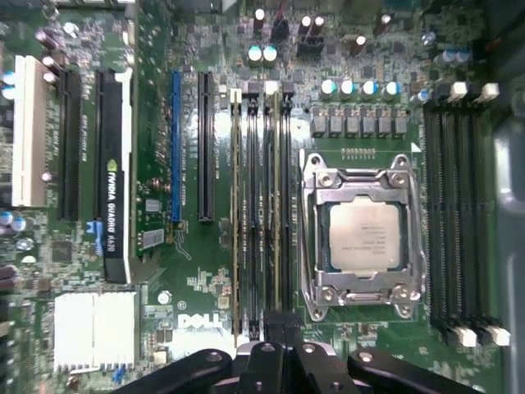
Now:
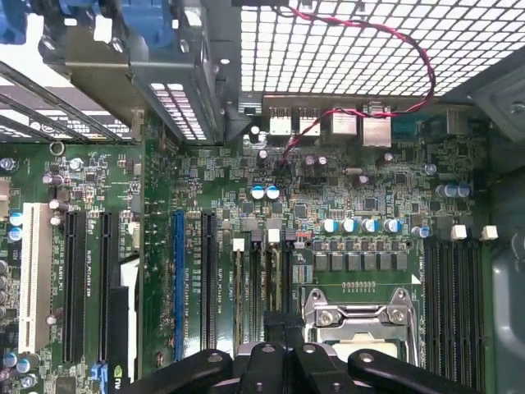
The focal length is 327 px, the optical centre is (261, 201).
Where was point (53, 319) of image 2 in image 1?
[49, 176]
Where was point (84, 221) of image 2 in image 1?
[79, 84]
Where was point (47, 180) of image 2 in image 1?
[40, 37]
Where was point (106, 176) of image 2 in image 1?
[101, 41]
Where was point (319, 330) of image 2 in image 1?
[319, 191]
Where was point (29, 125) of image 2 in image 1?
out of view
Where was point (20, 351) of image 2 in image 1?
[14, 205]
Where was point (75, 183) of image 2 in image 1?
[69, 48]
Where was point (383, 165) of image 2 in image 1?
[380, 34]
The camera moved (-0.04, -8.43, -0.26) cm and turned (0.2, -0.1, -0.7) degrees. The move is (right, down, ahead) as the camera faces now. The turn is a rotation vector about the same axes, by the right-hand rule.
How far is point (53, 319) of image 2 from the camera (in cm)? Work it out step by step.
Same point in image 1: (49, 176)
Lens distortion: small
Corrected for the turn = (49, 176) rotated by (-0.2, 0.1, 0.7) degrees = (50, 175)
Shift in y = 175 - 319 = -144 px
Pixels from centre = 175 - 201 = -26 px
Depth = (focal length * move down - pixels from centre * move ahead) / shift = (327 * (-8.43) - (-26) * (-0.26)) / (-144) = (-2756.61 - 6.76) / (-144) = -2763.37 / (-144) = 19.2 cm
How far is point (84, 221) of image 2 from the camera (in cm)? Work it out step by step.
Same point in image 1: (79, 84)
Lens distortion: small
Corrected for the turn = (79, 84) rotated by (-0.2, 0.1, 0.7) degrees = (81, 83)
Shift in y = 83 - 221 = -138 px
Pixels from centre = 83 - 201 = -118 px
Depth = (focal length * move down - pixels from centre * move ahead) / shift = (327 * (-8.43) - (-118) * (-0.26)) / (-138) = (-2756.61 - 30.68) / (-138) = -2787.29 / (-138) = 20.2 cm
